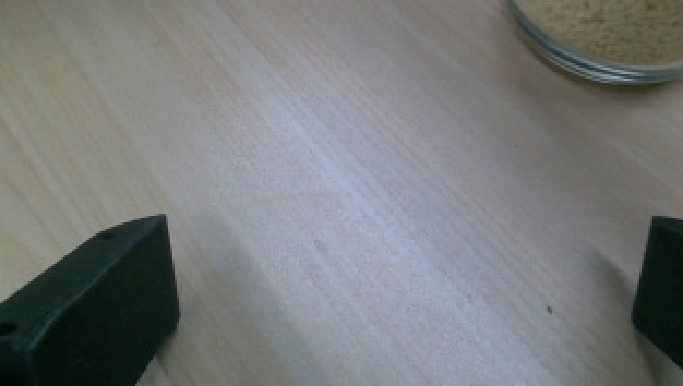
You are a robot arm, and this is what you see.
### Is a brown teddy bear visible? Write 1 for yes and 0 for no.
0

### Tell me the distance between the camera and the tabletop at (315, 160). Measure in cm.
15.3 cm

